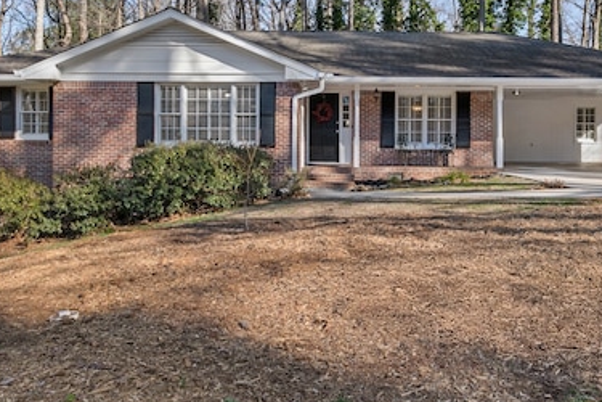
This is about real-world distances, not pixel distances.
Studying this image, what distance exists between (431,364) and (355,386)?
0.53m

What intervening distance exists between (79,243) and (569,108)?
49.8 ft

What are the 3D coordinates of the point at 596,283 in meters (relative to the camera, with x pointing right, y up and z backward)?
(2.51, -0.70, -4.54)

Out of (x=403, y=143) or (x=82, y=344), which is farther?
(x=403, y=143)

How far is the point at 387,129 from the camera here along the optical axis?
13.3m

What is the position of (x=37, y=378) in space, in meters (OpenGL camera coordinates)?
(-1.57, -1.05, -3.51)

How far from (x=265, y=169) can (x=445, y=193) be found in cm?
350

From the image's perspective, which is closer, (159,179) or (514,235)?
(514,235)

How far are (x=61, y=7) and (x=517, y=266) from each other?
25595mm

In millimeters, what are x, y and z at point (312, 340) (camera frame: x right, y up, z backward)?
(85, -931, -3816)

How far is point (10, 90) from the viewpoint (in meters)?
12.9

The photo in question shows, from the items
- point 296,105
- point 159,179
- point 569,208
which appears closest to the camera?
point 569,208

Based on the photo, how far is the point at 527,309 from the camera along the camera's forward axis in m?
4.13

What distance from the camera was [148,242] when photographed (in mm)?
7262

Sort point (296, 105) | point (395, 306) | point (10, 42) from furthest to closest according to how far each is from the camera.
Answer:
point (10, 42)
point (296, 105)
point (395, 306)

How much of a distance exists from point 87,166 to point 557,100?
44.9ft

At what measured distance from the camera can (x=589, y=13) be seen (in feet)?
84.6

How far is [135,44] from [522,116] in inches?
484

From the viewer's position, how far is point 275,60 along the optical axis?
11494mm

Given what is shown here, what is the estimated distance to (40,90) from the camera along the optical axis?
1294 cm

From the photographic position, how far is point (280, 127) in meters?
11.9

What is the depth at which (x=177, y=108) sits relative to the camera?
1218 cm

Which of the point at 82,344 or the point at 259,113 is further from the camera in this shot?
the point at 259,113
